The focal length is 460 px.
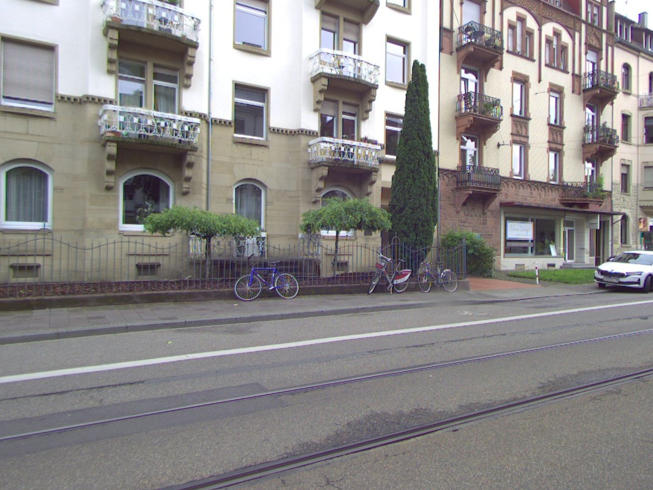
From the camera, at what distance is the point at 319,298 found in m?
10.8

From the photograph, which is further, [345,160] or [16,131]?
[345,160]

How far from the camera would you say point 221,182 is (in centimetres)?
1733

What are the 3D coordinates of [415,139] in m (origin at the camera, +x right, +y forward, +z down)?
(2.95, 15.08, -3.38)

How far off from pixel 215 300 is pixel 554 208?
81.3ft

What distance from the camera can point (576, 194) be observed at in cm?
2824

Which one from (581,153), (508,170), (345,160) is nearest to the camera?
(345,160)

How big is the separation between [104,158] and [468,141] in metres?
20.8

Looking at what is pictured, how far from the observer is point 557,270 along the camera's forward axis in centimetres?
2028

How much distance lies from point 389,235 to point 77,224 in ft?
33.4

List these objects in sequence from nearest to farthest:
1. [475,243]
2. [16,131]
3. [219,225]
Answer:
1. [219,225]
2. [16,131]
3. [475,243]

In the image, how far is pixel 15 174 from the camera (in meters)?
14.5

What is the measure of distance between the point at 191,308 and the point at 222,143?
9697 mm

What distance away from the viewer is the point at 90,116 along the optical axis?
14.6m

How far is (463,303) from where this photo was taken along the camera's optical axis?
37.6 ft

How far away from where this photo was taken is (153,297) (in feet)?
33.3

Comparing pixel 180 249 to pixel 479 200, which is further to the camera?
pixel 479 200

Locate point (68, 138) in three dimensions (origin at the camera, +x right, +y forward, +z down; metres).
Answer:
(-8.34, 14.62, -3.31)

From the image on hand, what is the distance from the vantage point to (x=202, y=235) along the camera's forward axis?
14.2 metres

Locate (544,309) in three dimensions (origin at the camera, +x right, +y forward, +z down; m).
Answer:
(4.98, 10.49, 1.42)

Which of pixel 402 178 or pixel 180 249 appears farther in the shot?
pixel 180 249

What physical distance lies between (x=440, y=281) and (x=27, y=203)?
13515 mm

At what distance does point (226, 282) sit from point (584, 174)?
1102 inches
